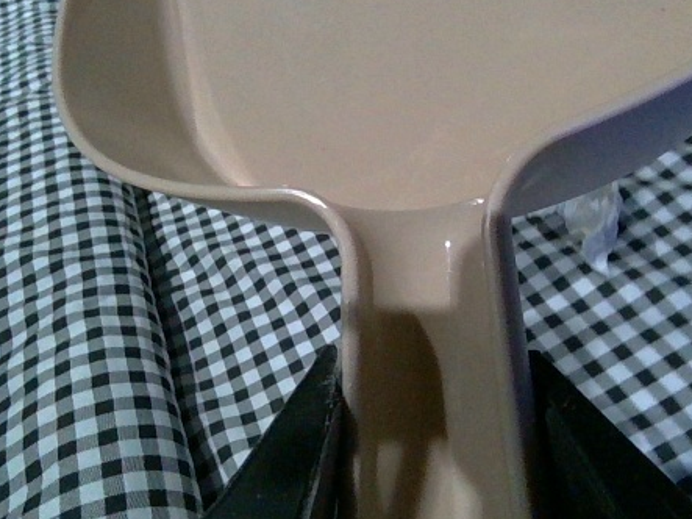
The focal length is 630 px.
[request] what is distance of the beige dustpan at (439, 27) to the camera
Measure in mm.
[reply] The camera is 183mm from the beige dustpan at (439, 27).
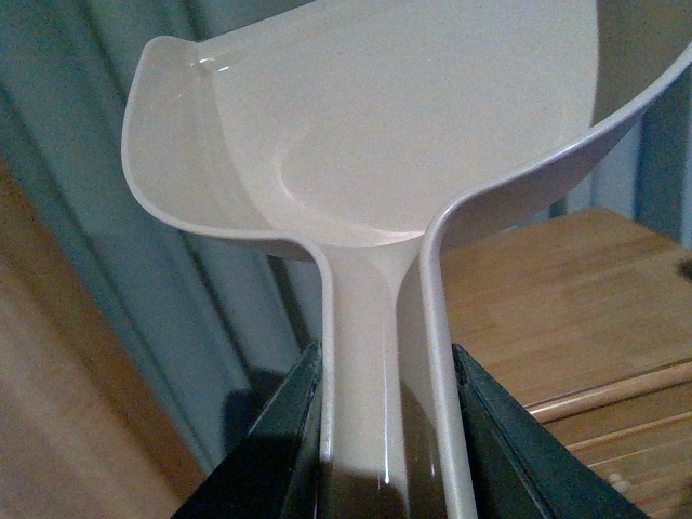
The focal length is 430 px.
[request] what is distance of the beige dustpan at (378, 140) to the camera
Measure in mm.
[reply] The camera is 195mm from the beige dustpan at (378, 140).
